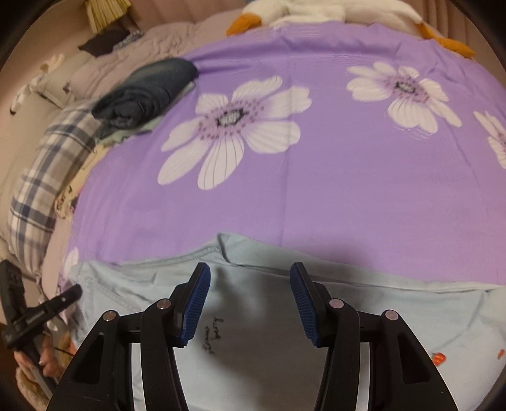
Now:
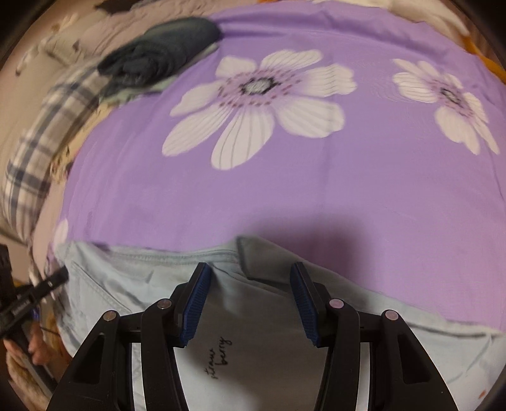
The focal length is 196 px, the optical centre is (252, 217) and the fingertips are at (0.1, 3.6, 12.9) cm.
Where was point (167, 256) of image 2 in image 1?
[167, 259]
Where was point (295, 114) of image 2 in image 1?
[260, 137]
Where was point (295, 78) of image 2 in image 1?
[260, 106]
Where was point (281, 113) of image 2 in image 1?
[249, 137]
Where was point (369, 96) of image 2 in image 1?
[325, 108]
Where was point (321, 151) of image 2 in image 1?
[282, 163]
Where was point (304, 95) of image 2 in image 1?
[267, 119]
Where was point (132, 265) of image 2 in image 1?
[139, 271]
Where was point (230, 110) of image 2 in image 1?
[209, 141]
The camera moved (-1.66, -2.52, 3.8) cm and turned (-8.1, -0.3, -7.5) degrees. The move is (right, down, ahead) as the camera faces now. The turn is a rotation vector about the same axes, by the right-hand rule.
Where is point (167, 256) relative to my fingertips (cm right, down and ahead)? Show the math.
Same point in image 1: (167, 259)
Lens distortion: small
Without the rotation = (167, 259) rotated by (8.1, 0.3, 7.5) degrees = (167, 220)
Parallax in y = 220 - 256 = -36 px
Pixels from centre = 220 - 217 = 3 px
Depth = (focal length · move down - pixels from centre · move ahead) / parallax = (196 · (-2.52) - 3 · 3.8) / (-36) = (-493.92 - 11.4) / (-36) = -505.32 / (-36) = 14.0 cm
Right of the camera ≈ -6.6 cm
Down from the camera ≈ 3.0 cm
Offset = (right, down, depth) - fingertips = (-6.6, 3.0, 14.0) - (0.1, 3.6, 12.9) = (-6.7, -0.6, 1.1) cm
Between the fingers? no
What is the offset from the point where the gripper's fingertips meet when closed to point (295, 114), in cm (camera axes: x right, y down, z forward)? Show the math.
Same point in image 1: (260, 137)
Lens distortion: too large to triangulate
Depth ≈ 17.2 cm
Right of the camera ≈ 4.3 cm
Down from the camera ≈ -10.2 cm
Offset = (right, down, depth) - fingertips = (4.3, -10.2, 17.2) - (0.1, 3.6, 12.9) = (4.2, -13.8, 4.3) cm
Between the fingers? no
